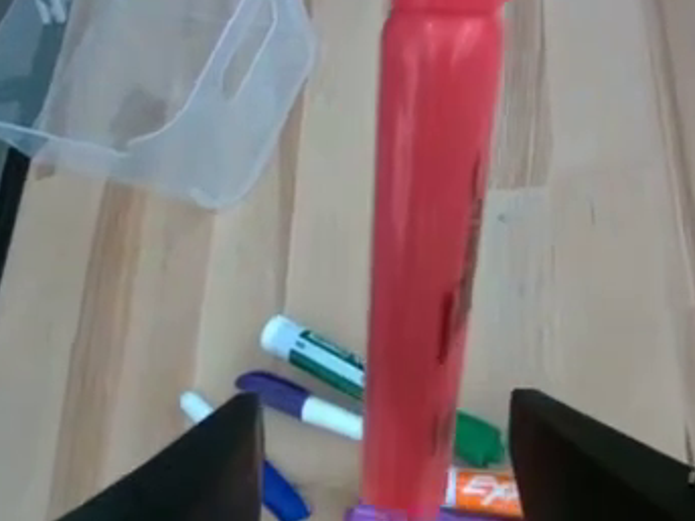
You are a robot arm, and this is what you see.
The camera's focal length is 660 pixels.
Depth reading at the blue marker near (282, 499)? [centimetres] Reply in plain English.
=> The camera is separated from the blue marker near (282, 499) by 28.7 centimeters.
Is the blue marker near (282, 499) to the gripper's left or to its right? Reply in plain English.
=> To reach the blue marker near (282, 499), the hand has to go left.
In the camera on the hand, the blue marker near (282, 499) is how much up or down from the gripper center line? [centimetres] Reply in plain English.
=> On the wrist cam picture, the blue marker near (282, 499) is away from where the fingers aim, vertically, by 12.1 centimeters down.
